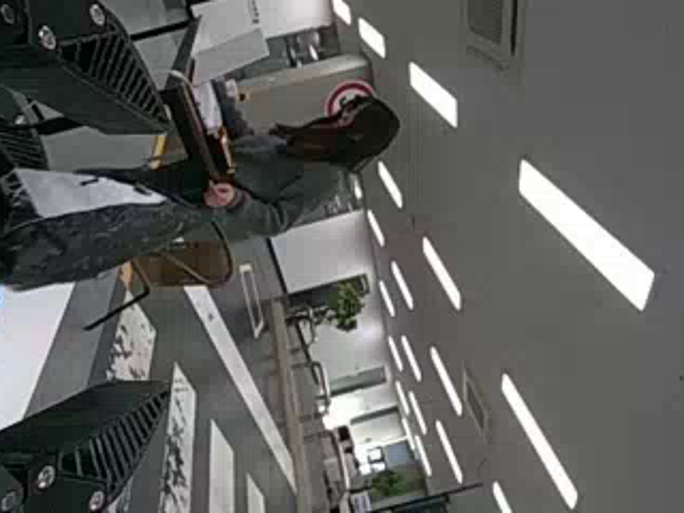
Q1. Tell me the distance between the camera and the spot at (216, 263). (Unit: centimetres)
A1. Around 229 cm.

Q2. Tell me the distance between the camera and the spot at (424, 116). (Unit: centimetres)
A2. Around 542 cm.

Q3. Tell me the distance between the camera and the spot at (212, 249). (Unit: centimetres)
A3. Around 232 cm.

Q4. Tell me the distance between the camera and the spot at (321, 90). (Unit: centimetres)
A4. Around 686 cm.

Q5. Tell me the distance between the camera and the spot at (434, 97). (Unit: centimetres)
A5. Around 482 cm.

